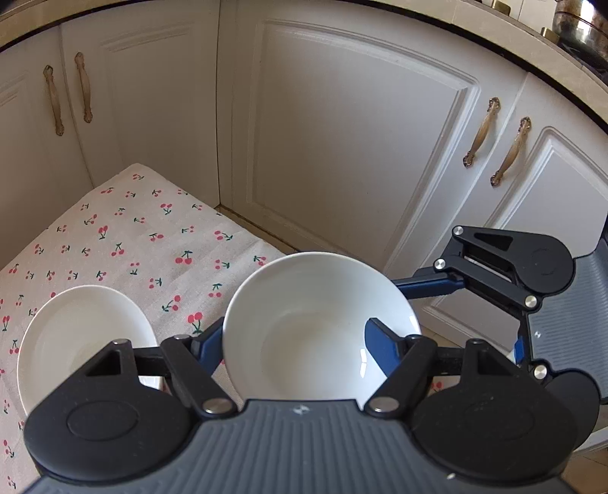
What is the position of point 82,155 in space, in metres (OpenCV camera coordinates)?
(-0.426, -0.195, 0.405)

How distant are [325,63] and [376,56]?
104 mm

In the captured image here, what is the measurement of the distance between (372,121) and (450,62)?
0.193m

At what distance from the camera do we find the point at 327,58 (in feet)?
1.430

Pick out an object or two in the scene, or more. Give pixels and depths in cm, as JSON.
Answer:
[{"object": "cherry-print cloth", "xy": [133, 236], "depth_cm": 23.9}]

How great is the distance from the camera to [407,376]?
71 millimetres

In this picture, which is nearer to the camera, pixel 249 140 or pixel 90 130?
pixel 90 130

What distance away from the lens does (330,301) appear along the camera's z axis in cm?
17.4

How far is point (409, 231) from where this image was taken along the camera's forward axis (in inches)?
23.19

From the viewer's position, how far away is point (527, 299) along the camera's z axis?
0.113 meters

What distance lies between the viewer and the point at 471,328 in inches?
24.91

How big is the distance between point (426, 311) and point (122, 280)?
0.695 meters

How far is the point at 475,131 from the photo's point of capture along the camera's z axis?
37.5 cm

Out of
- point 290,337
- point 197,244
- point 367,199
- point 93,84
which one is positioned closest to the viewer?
point 290,337

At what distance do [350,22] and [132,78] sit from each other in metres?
0.423

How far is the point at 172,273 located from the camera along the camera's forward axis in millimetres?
220

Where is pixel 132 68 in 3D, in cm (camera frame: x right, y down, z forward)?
(-32.6, -36.2, 38.6)
